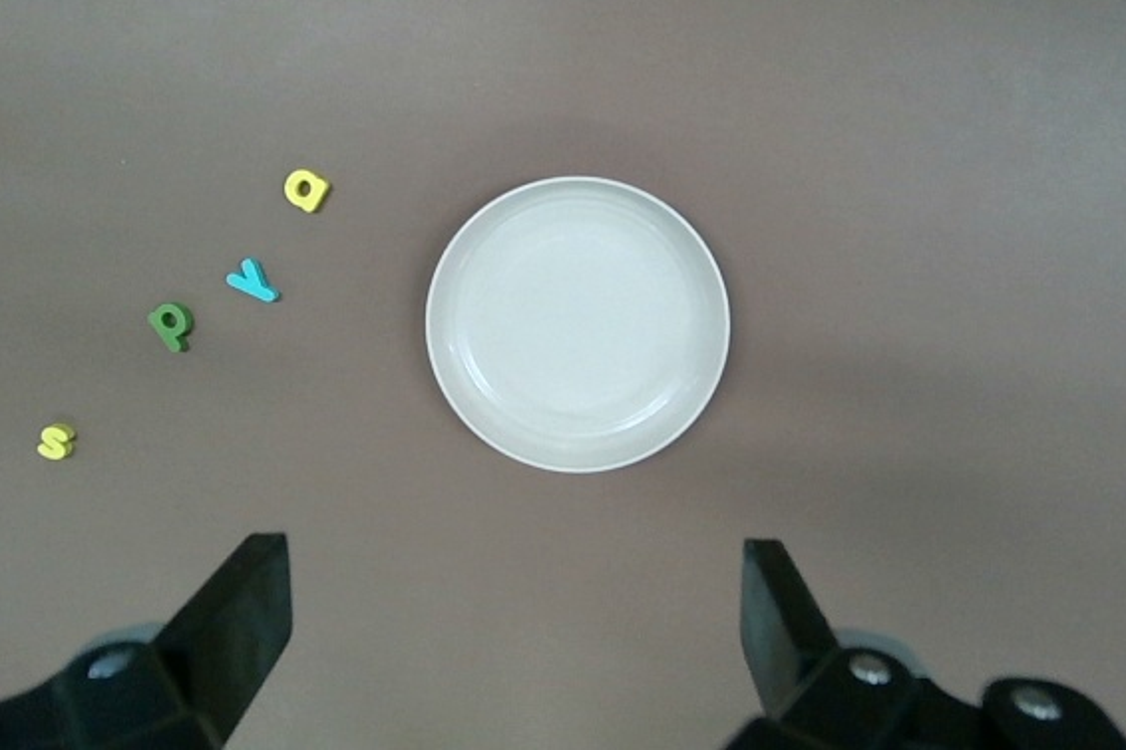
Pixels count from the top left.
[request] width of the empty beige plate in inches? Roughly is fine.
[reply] 8 inches.
